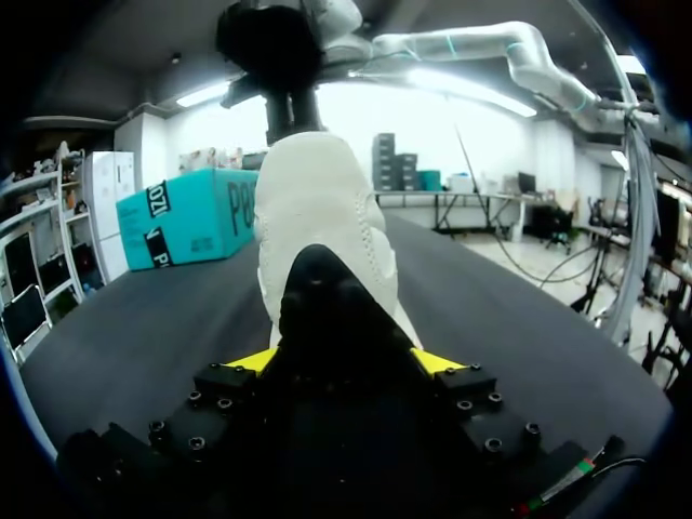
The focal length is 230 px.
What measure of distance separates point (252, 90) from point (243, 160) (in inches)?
109.15

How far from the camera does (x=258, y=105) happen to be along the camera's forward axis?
2491 millimetres

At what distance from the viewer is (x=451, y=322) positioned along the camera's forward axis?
15.6 centimetres

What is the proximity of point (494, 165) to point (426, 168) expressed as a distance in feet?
4.460

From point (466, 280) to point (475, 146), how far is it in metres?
3.771

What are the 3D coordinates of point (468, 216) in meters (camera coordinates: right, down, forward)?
(2.012, -0.796, 3.327)

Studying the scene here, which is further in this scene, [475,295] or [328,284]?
[475,295]

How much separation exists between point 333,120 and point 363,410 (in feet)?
10.724

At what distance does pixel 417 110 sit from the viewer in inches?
104.01

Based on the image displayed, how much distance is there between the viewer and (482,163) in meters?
2.952

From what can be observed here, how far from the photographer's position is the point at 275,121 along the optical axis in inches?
6.45

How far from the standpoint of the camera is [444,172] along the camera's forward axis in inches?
116.44

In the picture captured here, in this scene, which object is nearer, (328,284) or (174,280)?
(328,284)

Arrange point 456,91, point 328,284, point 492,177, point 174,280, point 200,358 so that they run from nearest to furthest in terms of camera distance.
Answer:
point 328,284 < point 200,358 < point 174,280 < point 456,91 < point 492,177

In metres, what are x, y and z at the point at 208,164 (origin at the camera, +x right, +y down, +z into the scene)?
(-2.040, -1.478, 2.683)

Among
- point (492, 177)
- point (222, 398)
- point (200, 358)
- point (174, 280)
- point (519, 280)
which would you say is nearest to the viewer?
point (222, 398)

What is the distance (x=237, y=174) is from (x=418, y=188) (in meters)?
2.709

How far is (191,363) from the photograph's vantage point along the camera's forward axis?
0.121m

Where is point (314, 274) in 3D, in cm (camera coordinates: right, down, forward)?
(-1.1, 0.3, 7.8)

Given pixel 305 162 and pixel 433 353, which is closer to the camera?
pixel 305 162

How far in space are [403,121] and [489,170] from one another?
163.7 centimetres

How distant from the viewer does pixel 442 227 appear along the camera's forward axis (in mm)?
3387

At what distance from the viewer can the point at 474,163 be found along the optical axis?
2945 millimetres
